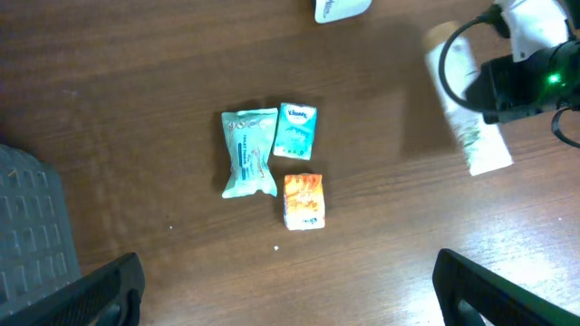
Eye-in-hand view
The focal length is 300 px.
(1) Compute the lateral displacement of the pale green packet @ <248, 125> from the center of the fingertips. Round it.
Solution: 6 centimeters to the left
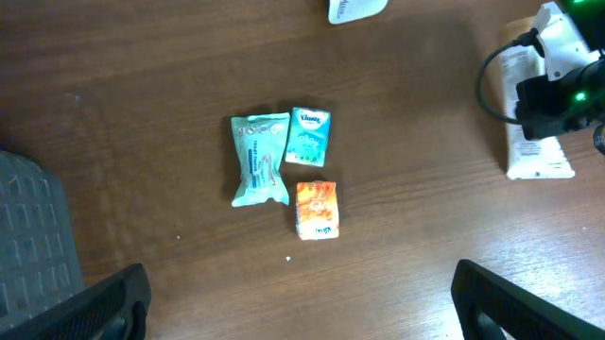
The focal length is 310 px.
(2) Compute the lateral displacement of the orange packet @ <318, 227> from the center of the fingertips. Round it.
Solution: 2 centimeters to the right
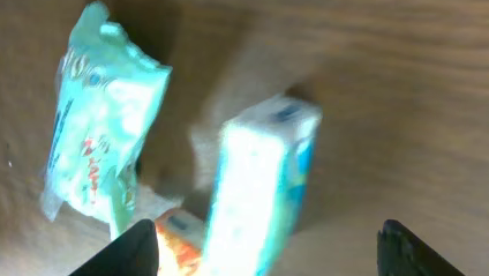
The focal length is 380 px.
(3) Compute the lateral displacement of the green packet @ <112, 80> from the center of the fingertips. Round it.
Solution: 7 centimeters to the left
